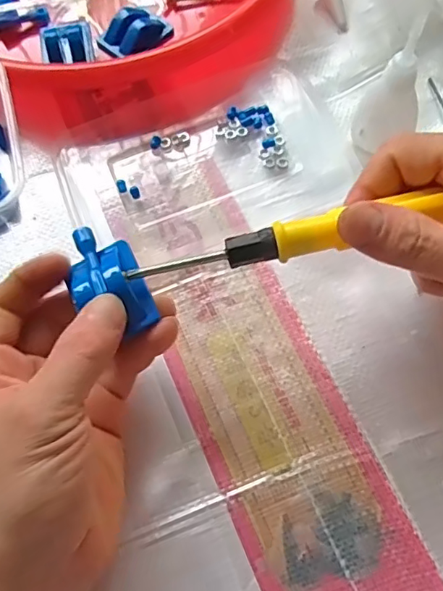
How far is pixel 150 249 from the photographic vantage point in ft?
1.013

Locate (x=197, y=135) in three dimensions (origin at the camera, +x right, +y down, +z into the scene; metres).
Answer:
(-0.015, -0.100, 0.337)

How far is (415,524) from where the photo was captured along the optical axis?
0.246 meters

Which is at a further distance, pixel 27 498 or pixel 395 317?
pixel 395 317

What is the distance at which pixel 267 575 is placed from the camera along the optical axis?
9.51 inches

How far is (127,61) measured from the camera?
368 mm

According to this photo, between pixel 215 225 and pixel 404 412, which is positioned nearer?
pixel 404 412

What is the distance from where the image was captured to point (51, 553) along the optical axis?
193 millimetres

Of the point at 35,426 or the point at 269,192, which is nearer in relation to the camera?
the point at 35,426

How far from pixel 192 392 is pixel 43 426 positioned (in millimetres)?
100

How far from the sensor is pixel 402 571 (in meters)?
0.239

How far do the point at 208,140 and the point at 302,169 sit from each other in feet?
0.201

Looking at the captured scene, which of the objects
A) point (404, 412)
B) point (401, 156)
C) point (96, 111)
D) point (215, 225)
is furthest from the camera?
point (96, 111)

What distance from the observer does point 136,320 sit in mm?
235

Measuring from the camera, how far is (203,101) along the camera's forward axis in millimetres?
357

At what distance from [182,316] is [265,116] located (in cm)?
14.0

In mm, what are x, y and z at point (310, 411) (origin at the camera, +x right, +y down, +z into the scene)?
(45, 58, 271)

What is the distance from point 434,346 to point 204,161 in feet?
0.559

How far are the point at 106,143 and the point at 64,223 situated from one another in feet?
0.207

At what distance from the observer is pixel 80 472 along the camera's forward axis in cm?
19.7

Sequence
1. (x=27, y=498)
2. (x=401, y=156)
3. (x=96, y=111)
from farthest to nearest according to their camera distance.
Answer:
(x=96, y=111) > (x=401, y=156) > (x=27, y=498)

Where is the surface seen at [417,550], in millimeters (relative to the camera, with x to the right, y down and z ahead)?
(87, 113, 242)

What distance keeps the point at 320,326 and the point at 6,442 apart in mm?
166
